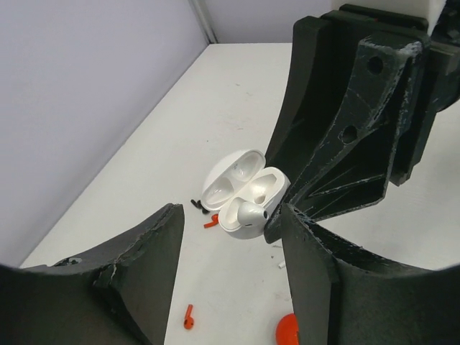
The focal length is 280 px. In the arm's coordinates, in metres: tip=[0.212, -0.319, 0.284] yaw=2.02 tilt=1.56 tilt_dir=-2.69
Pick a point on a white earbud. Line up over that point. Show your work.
White earbud: pixel (251, 215)
Spot straight below the gripper: (239, 224)
Error right in the image ≈ 0.007 m
Error up in the image ≈ 0.003 m
Image right, in the arm's axes = (cos(yaw), sin(yaw)) = (cos(2.02), sin(2.02)) = (-0.434, 0.901)
Image up, in the arm's axes = (-sin(yaw), cos(yaw)) = (-0.901, -0.434)
Move = error right × image right + error up × image up = 0.007 × (-0.434, 0.901) + 0.003 × (-0.901, -0.434) = (-0.006, 0.005) m
New position = tip + move = (0.212, -0.319) + (-0.006, 0.005) = (0.206, -0.314) m
Length of the move = √((-0.006)² + 0.005²) = 0.008 m
Lined up before moving (within 0.02 m)? 0.008 < 0.02, so yes
